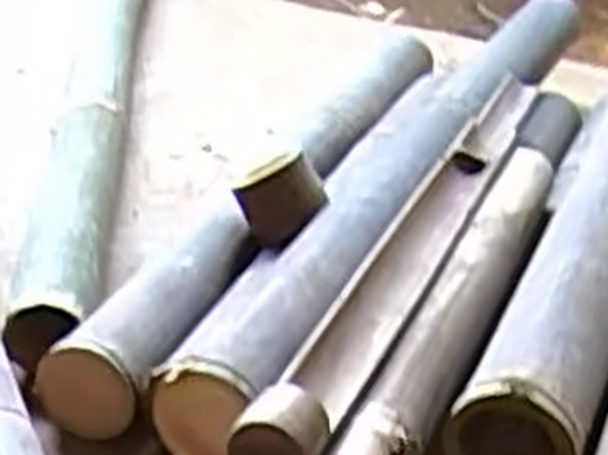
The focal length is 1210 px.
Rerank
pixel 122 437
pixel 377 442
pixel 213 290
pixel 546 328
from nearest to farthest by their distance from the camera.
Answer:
pixel 377 442 → pixel 546 328 → pixel 122 437 → pixel 213 290

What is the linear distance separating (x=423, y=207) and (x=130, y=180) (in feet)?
1.32

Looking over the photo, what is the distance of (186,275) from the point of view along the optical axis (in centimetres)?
93.7

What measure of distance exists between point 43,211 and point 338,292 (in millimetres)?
368

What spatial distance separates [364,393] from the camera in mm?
716

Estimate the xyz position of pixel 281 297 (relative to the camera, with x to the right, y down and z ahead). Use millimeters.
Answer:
(-15, 45, 786)

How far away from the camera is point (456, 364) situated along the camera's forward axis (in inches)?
30.42

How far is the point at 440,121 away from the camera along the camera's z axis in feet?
3.50

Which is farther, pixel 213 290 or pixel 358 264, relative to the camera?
pixel 213 290

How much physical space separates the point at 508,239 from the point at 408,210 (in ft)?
0.26

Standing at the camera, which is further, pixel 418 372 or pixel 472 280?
pixel 472 280

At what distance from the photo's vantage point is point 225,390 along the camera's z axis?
2.335 ft

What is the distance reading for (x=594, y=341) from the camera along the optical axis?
775 mm

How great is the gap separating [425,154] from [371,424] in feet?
1.17

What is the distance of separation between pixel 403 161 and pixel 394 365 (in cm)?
28.6

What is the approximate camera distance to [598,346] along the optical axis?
77.6 cm

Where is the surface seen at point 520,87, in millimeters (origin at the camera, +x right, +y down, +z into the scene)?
(215, -139, 1198)

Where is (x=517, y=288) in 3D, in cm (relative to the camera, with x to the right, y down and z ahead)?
(14.8, 4.3, 83.8)

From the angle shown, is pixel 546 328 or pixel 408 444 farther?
pixel 546 328

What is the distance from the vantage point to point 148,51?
1482mm

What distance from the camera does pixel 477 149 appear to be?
102.6 cm

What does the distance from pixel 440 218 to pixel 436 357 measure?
0.608 ft

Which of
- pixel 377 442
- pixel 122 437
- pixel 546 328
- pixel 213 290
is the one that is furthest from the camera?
pixel 213 290
